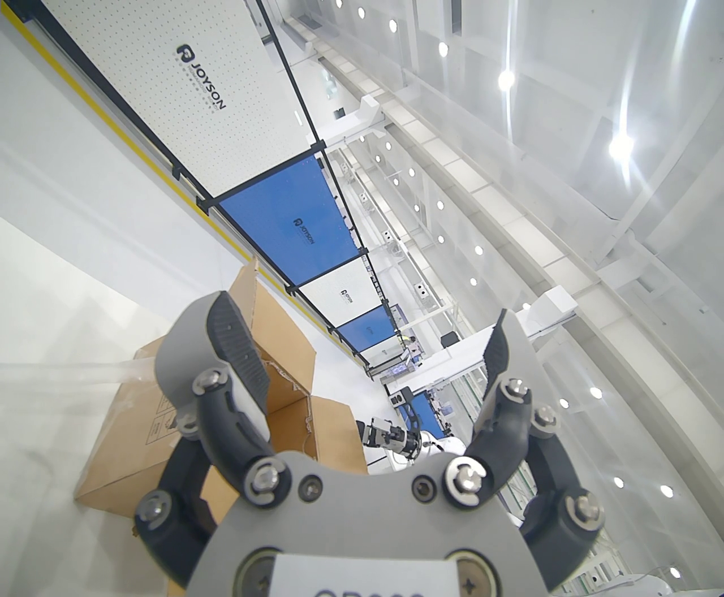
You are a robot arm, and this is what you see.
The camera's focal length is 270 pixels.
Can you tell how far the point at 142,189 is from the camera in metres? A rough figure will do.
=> 1.6 m.
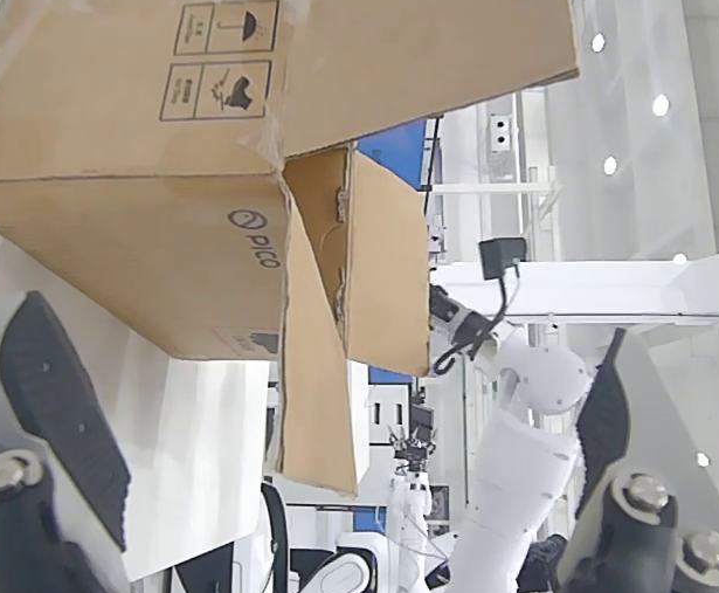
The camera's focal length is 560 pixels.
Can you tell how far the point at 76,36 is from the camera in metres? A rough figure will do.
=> 0.3 m.
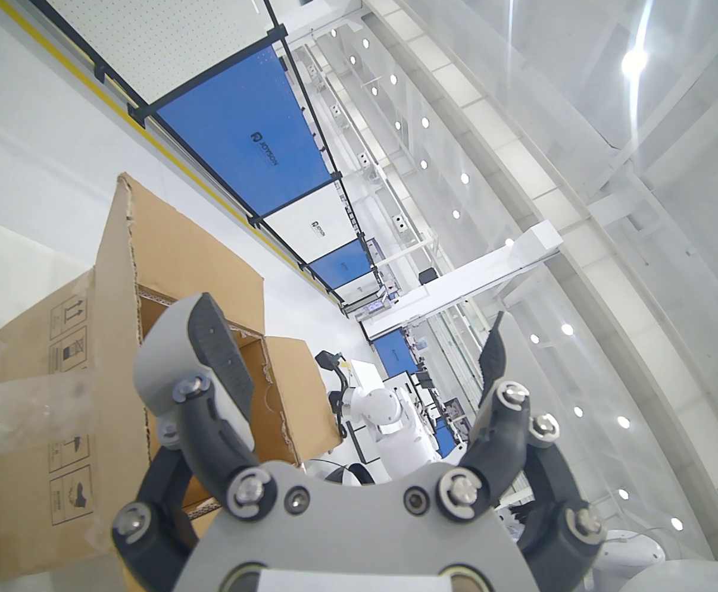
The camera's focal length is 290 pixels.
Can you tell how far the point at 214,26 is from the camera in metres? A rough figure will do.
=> 1.6 m.
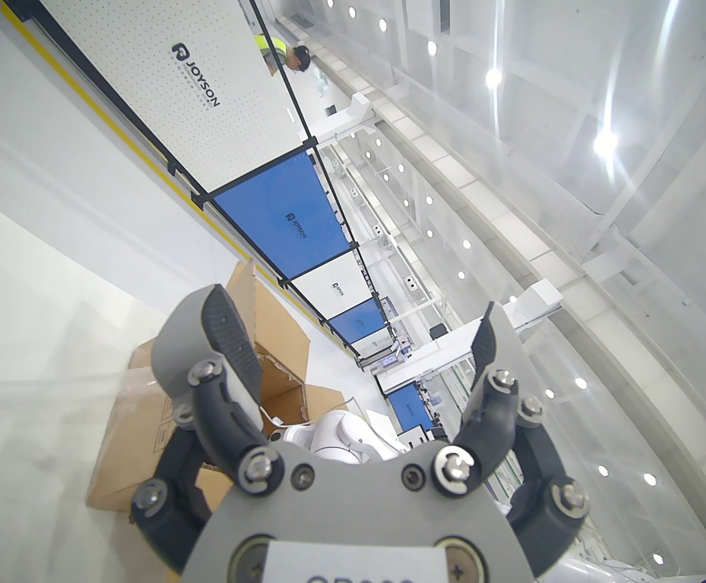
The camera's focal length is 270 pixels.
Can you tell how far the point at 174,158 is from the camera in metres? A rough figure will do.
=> 1.9 m.
